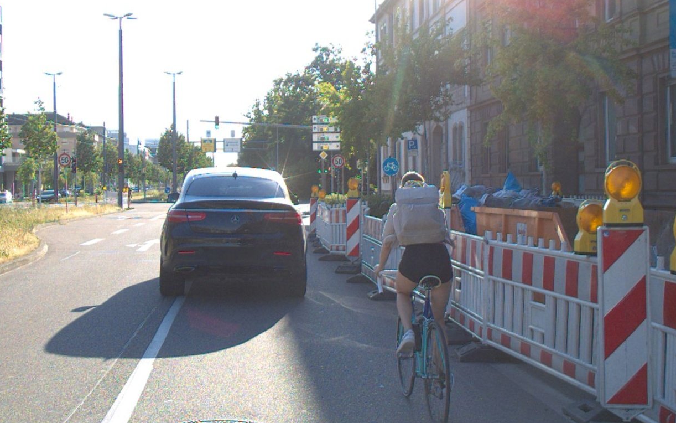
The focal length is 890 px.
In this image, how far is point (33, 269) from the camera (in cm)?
1555

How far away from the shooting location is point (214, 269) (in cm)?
1085

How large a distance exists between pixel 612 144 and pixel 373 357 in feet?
58.8

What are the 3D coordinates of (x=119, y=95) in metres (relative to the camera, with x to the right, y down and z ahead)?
(-14.55, -7.35, 58.58)

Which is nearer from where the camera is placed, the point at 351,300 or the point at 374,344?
the point at 374,344

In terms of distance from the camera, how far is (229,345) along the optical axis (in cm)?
854

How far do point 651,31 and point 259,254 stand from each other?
14.0 meters

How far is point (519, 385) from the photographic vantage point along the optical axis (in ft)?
23.7

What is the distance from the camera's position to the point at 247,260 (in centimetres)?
1124

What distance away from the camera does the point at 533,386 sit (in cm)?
711

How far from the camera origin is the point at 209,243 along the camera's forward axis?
11.2 meters

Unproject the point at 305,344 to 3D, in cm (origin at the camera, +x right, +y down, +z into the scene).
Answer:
(-32, 122, 868)

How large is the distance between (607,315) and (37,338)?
18.5 ft

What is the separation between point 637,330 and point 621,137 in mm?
18423

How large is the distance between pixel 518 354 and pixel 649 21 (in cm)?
1595

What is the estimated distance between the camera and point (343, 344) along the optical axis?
28.5 feet

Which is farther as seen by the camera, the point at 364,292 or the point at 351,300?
the point at 364,292

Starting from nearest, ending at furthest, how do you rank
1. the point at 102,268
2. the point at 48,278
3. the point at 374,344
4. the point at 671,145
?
the point at 374,344 → the point at 48,278 → the point at 102,268 → the point at 671,145

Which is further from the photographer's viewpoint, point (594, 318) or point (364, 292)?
point (364, 292)

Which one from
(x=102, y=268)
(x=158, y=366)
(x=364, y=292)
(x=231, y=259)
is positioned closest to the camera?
(x=158, y=366)

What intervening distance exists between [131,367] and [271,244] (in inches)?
159

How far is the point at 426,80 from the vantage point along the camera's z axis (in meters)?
27.9

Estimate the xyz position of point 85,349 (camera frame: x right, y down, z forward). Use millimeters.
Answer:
(-2323, 1212, 8150)
